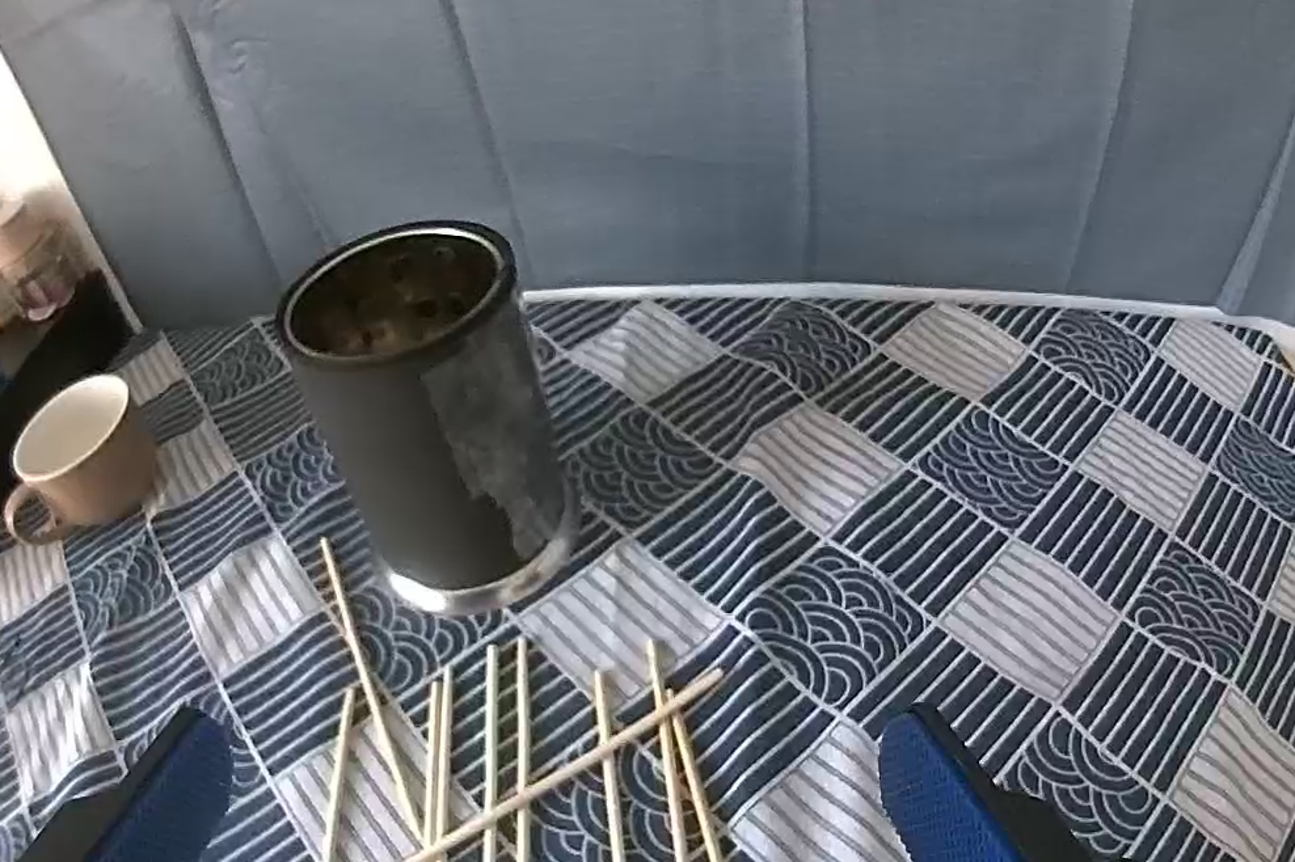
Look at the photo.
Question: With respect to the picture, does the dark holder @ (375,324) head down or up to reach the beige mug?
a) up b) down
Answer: b) down

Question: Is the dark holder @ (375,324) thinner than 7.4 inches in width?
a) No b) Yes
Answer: b) Yes

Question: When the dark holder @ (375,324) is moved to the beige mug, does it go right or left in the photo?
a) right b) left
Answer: b) left

